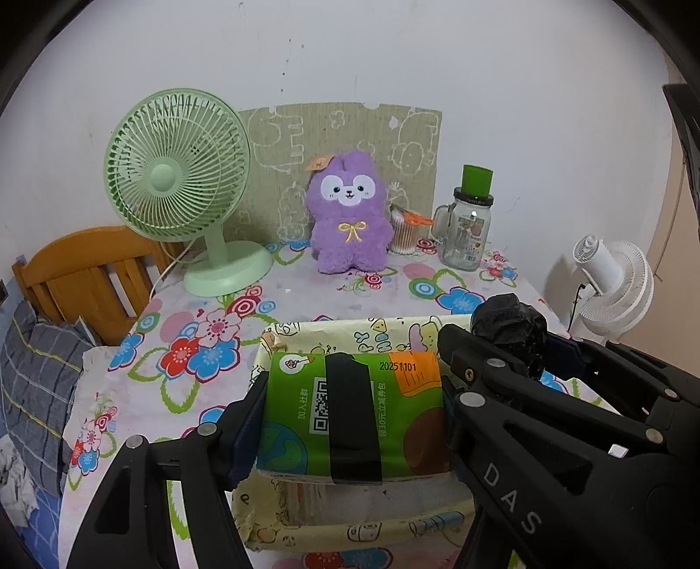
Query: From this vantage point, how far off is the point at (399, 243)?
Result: The camera is 19.5 inches from the point at (399, 243).
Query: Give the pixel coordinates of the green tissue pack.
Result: (354, 415)
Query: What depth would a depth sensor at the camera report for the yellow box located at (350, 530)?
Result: About 3.7 inches.
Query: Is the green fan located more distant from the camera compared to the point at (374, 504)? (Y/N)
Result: Y
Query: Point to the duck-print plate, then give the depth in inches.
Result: This photo doesn't show any duck-print plate.
